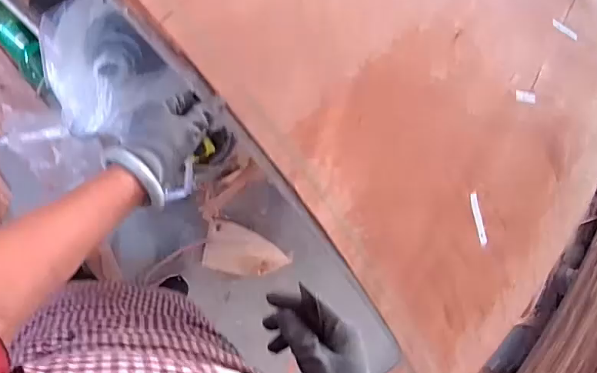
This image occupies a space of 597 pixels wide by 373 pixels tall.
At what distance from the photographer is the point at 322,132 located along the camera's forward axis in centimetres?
51.9

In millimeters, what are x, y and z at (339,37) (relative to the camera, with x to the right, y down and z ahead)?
(55, -167, 526)

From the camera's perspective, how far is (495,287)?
2.113ft

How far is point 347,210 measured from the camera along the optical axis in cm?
52.8

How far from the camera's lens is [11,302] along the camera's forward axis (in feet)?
0.863

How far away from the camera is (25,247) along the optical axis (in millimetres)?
282

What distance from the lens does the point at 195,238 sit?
126.8 cm

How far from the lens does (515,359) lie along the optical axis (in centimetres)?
184.0

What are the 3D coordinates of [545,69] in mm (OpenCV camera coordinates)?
(437, -189, 715)

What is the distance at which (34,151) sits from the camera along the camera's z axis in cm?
56.2

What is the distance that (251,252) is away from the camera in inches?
52.60

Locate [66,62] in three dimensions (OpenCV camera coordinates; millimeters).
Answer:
(-286, -162, 538)
